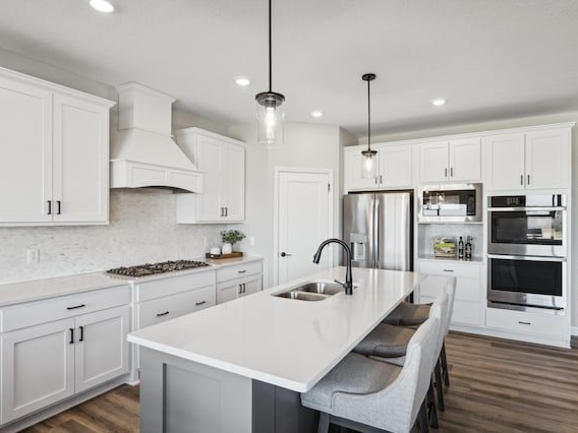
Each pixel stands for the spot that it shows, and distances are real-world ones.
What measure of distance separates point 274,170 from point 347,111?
1187 millimetres

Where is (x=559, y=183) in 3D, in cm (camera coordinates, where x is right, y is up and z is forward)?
(287, 35, 373)

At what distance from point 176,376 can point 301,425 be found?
629 mm

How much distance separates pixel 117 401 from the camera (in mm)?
2761

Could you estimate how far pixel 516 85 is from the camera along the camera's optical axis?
3.29 metres

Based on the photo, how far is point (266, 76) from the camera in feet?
10.5

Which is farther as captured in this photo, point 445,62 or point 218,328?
point 445,62

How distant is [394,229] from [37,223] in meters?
3.62

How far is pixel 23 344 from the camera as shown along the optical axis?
237cm

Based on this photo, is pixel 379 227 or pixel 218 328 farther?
pixel 379 227

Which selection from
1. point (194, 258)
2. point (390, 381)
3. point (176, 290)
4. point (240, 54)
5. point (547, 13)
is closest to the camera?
point (390, 381)

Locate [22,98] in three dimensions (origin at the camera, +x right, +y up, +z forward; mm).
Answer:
(-1862, 831, 2567)

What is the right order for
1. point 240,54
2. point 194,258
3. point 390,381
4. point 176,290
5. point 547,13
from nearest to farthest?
point 390,381 → point 547,13 → point 240,54 → point 176,290 → point 194,258

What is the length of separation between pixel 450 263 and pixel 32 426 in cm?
418

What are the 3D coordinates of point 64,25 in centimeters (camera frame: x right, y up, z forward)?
(-146, 125, 239)

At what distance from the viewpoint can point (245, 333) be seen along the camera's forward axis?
1633 millimetres

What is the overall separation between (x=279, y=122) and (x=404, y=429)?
5.29 ft

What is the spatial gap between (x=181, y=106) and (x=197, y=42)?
1563 mm

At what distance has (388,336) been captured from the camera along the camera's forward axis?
7.42 ft

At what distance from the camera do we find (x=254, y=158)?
4773 millimetres

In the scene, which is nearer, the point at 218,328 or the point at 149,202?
the point at 218,328

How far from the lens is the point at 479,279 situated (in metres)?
4.13

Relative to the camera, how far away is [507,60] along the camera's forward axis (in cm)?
278
